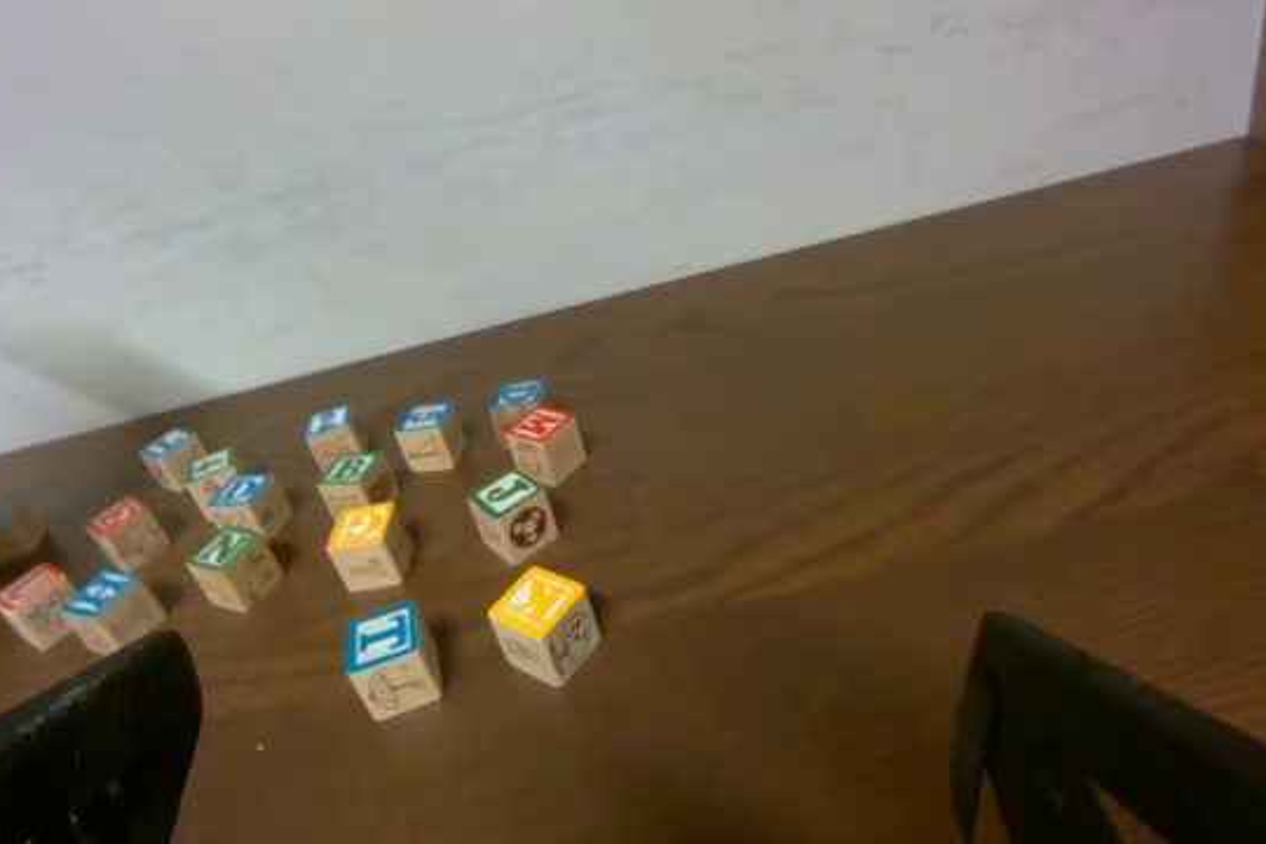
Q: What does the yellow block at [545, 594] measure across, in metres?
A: Around 0.028 m.
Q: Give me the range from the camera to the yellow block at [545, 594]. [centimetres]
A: Around 30.3 cm.
